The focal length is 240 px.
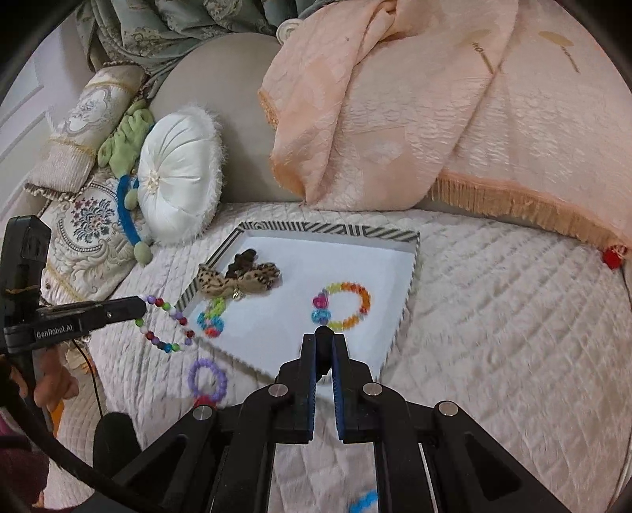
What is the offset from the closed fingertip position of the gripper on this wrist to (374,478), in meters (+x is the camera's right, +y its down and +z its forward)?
(0.050, 0.143, 0.031)

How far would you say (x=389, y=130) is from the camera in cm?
29.9

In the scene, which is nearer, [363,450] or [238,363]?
[363,450]

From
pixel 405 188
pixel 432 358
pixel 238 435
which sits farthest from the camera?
pixel 405 188

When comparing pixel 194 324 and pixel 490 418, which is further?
pixel 194 324

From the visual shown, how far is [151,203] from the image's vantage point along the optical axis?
1.766 ft

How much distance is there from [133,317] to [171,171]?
44.9 centimetres

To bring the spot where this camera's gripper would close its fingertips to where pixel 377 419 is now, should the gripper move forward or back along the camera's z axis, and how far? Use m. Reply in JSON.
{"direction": "back", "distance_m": 0.061}

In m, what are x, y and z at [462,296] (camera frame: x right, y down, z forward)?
(0.173, 0.020, 0.254)

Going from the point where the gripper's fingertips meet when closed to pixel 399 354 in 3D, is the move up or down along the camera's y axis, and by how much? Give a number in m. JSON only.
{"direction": "down", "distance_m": 0.042}

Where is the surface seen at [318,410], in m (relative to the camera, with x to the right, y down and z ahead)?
(0.000, 0.134, 0.224)

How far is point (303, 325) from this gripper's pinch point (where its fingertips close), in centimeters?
17.0

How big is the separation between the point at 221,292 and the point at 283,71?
42.2cm

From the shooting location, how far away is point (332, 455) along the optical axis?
18.8 cm

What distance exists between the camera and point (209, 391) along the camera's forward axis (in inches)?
10.64

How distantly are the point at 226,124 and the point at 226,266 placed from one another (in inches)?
14.17

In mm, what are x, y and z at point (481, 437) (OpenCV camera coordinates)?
(50, 48, 51)

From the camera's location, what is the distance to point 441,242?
0.32 metres

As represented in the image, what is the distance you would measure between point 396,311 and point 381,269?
7.0cm

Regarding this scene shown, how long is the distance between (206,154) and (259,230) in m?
0.24

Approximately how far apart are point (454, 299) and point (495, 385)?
11.4 centimetres

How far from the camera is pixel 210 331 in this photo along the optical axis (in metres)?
0.33

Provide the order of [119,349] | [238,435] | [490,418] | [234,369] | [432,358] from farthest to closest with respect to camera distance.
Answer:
[119,349] → [234,369] → [432,358] → [490,418] → [238,435]

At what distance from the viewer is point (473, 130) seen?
8.95 inches

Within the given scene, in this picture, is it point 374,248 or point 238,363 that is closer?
point 238,363

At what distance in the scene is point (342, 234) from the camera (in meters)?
0.36

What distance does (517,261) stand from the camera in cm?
25.2
